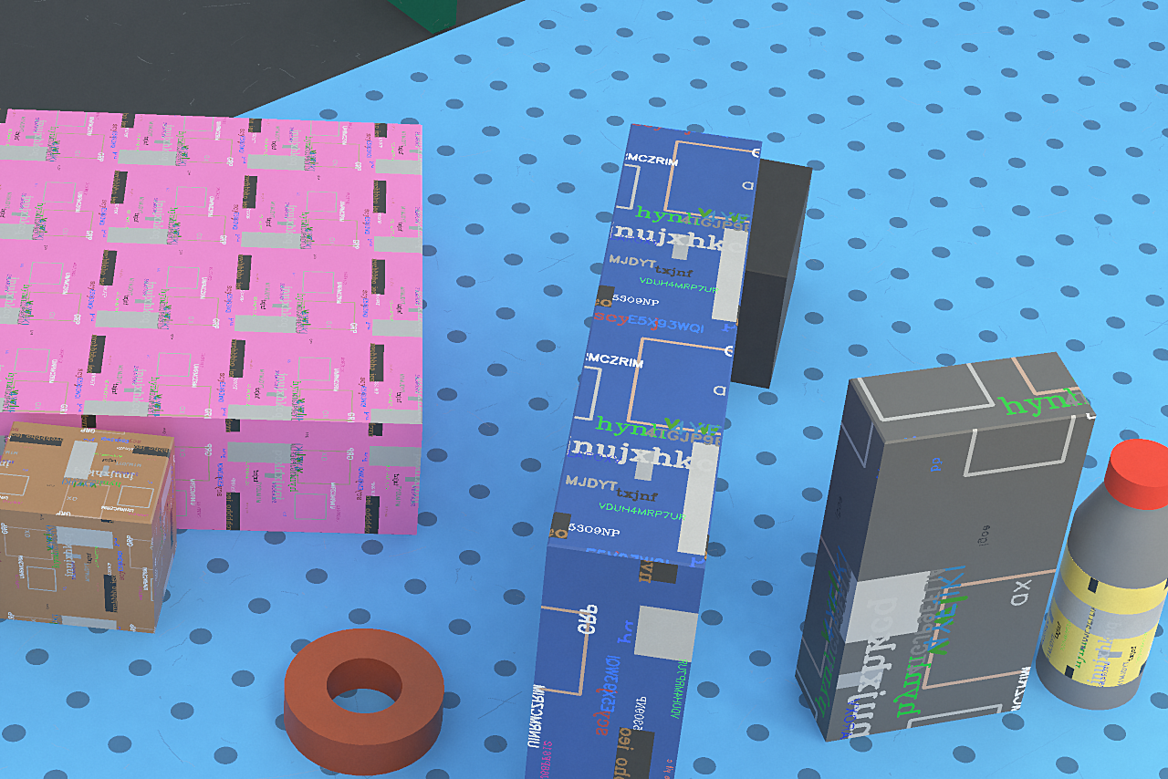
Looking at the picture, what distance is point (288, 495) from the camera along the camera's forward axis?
125.8cm

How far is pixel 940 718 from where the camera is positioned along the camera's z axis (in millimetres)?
1211

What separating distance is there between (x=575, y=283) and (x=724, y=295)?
328 millimetres

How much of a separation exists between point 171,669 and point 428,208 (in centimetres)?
35.4

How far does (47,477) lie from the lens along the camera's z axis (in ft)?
3.91

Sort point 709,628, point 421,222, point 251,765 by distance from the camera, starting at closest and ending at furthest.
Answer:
1. point 251,765
2. point 709,628
3. point 421,222

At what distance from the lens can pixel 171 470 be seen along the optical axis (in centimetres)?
121.7

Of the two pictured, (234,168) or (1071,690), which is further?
(234,168)

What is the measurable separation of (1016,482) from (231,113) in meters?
1.77

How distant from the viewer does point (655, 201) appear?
115.1cm

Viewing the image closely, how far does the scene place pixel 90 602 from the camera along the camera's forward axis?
1207 mm

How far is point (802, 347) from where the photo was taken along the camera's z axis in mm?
1404

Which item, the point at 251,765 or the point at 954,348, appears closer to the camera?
the point at 251,765

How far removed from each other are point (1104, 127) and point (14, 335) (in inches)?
25.43

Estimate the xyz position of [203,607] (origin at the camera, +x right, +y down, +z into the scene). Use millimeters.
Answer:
(-168, 96, 1233)

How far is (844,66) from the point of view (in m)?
1.60

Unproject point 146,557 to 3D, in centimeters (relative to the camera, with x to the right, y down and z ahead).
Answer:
(-18.6, 7.2, 118.8)
